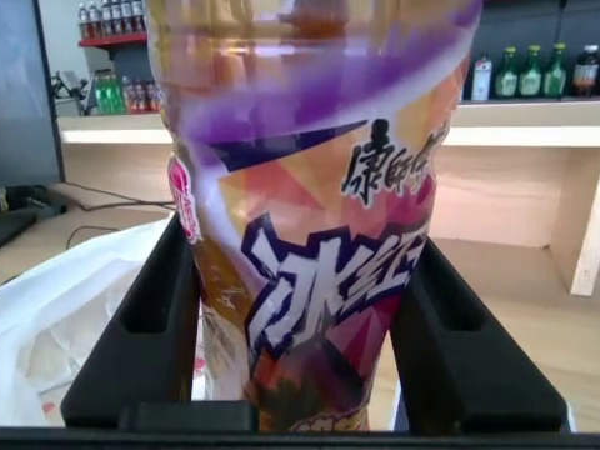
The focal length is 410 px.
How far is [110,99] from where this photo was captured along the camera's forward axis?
2.19m

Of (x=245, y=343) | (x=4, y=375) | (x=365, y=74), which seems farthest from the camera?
(x=4, y=375)

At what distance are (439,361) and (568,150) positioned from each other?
0.51 meters

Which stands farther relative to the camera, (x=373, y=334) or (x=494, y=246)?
(x=494, y=246)

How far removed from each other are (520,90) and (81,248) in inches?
72.41

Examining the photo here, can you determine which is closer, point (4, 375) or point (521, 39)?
point (4, 375)

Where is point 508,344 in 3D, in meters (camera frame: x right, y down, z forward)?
(0.039, 0.022, 0.081)

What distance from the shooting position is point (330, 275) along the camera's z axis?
7.9 cm

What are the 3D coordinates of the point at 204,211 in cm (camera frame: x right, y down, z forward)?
(-1.8, -0.2, 7.6)

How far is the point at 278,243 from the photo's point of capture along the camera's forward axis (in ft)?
0.24

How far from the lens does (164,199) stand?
72.2 centimetres

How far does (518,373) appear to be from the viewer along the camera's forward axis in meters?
0.07

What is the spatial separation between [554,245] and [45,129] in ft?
2.35

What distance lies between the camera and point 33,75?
1.875 ft

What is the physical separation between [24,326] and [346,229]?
42.0 centimetres

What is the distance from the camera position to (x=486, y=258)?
539 mm

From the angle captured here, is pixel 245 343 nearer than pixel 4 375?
Yes

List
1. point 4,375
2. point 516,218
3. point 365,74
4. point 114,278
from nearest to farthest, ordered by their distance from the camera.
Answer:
point 365,74
point 4,375
point 114,278
point 516,218

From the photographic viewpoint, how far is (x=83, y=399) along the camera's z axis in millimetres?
65

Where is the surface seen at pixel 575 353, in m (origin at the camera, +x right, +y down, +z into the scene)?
(0.242, 0.113, 0.385)

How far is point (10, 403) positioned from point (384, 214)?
402 mm

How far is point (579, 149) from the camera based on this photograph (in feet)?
1.54
